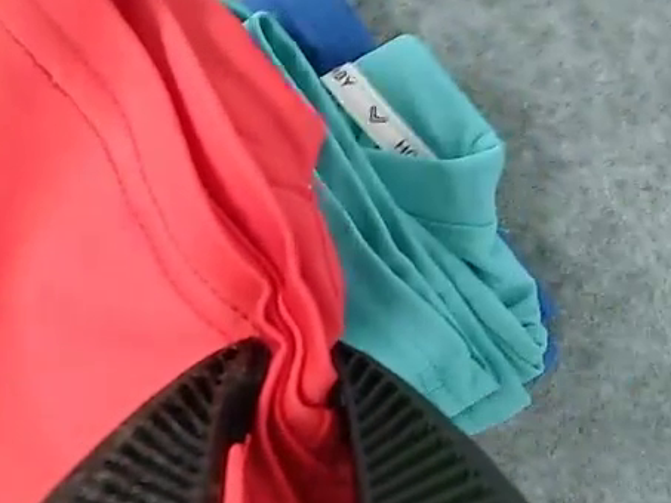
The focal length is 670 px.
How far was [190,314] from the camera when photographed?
146 mm

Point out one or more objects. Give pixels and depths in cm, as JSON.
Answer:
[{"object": "white label", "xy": [366, 107], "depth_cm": 19.8}]

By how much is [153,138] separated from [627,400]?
19.0cm

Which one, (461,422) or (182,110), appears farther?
(461,422)

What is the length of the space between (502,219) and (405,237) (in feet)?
0.200

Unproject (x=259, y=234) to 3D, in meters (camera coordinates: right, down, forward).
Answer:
(-0.015, -0.003, 0.133)

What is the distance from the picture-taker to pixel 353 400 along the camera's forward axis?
113mm

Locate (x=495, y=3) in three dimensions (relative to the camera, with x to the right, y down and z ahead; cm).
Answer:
(5.6, -8.6, 23.8)

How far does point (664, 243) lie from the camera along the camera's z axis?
0.782ft

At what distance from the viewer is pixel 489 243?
203mm

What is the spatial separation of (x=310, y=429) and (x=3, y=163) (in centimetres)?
9.5

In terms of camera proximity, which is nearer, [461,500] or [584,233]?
[461,500]

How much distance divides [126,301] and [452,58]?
0.481 ft

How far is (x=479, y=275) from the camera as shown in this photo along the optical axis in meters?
0.205

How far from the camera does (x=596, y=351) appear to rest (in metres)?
0.240

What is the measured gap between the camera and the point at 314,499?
0.402ft

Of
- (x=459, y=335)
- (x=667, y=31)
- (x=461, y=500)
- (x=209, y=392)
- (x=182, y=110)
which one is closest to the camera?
(x=461, y=500)

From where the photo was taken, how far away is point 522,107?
23.9cm
